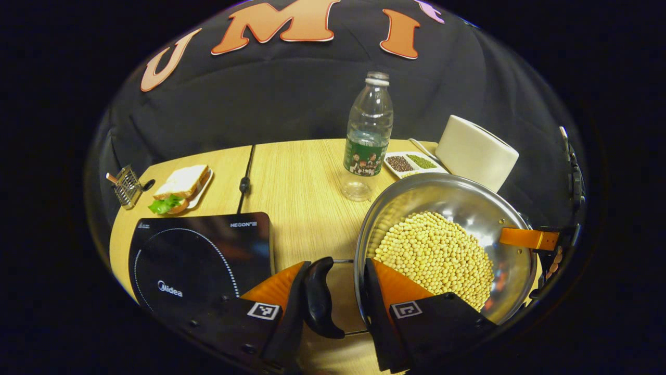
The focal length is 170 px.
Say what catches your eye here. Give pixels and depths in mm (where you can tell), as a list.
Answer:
- cooktop (197, 255)
- pot (447, 245): 183 mm

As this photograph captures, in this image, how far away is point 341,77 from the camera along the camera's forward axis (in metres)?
0.374

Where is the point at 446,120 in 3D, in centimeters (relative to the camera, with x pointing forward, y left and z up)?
(53.6, -49.0, 33.4)

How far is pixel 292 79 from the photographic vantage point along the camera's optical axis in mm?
359

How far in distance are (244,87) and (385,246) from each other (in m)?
0.532

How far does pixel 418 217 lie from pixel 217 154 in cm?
53.2

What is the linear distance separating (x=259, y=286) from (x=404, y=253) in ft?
0.539

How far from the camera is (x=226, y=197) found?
0.271 meters

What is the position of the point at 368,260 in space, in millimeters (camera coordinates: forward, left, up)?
(132, -31, -71)

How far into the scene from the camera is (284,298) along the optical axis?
0.081m

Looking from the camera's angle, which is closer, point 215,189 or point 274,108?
point 215,189

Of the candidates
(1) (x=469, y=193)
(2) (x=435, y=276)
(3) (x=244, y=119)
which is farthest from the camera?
(3) (x=244, y=119)

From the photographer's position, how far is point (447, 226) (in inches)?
8.12

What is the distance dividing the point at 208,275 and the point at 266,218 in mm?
108

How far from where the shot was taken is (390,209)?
190 mm

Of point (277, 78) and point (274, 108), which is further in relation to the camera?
point (274, 108)

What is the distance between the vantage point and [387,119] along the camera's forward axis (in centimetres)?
18.8

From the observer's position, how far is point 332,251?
21.2cm
